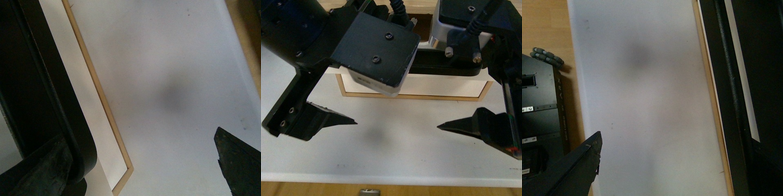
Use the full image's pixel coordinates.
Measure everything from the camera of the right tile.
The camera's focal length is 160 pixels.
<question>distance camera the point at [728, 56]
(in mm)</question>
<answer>83 mm</answer>
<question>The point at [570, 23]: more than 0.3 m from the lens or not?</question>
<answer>nope</answer>
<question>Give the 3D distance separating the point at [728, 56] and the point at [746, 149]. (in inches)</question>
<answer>1.9 in</answer>
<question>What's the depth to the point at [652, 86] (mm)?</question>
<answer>248 mm</answer>
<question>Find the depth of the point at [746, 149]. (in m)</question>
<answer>0.083 m</answer>
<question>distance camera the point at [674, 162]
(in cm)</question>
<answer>24.1 cm</answer>
